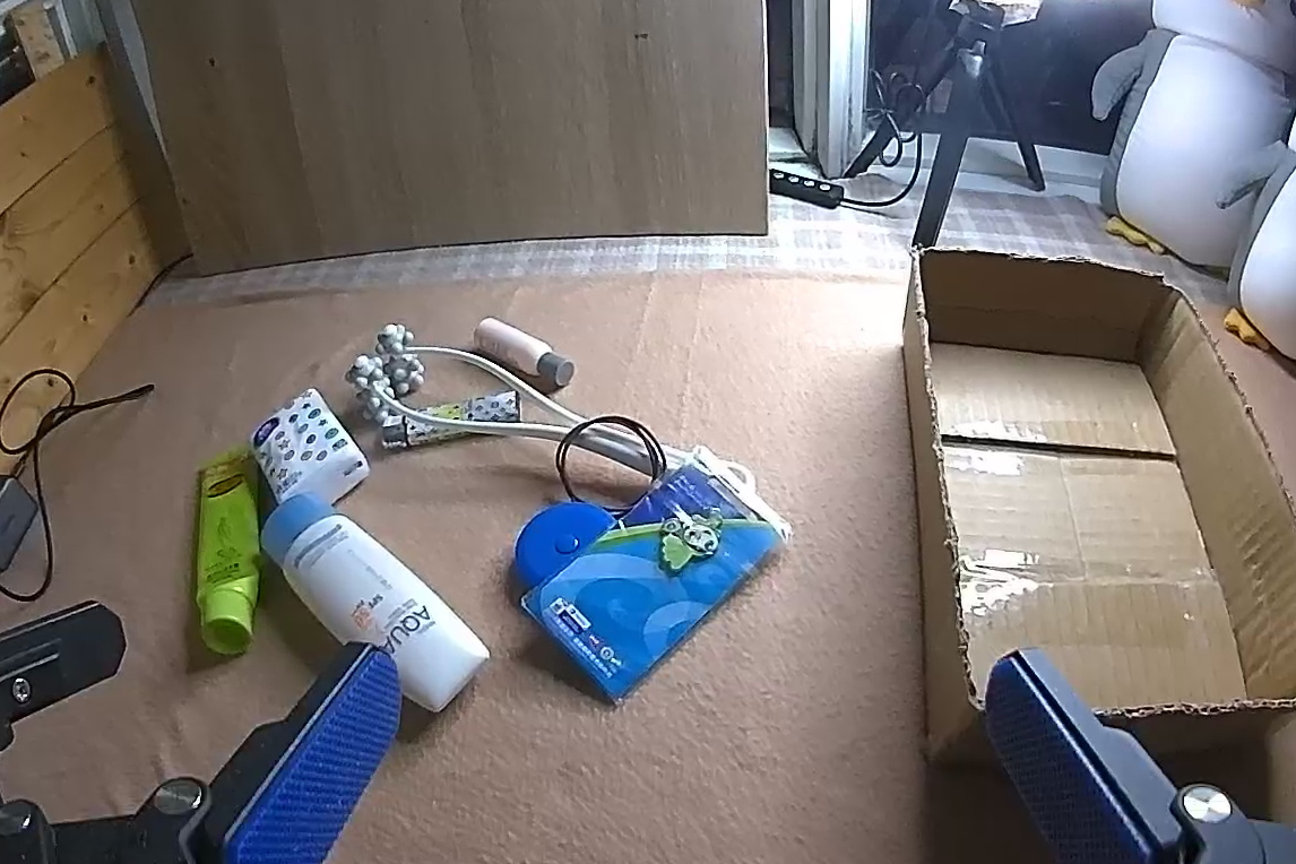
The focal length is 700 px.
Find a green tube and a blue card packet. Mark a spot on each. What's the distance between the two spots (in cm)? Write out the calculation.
Green tube: pixel (224, 484), depth ≈ 35.7 cm
Blue card packet: pixel (696, 535), depth ≈ 30.5 cm
Offset across the image ≈ 28.6 cm
Depth offset = 35.7 − 30.5 = 5.2 cm
Total distance = √(offset across the image² + depth offset²) = √(28.6² + 5.2²) = 29.1 cm
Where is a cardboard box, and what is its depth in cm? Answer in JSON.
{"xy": [1104, 510], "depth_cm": 30.7}
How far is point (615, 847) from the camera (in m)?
0.231
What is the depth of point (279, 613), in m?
0.308
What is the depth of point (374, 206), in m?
0.516
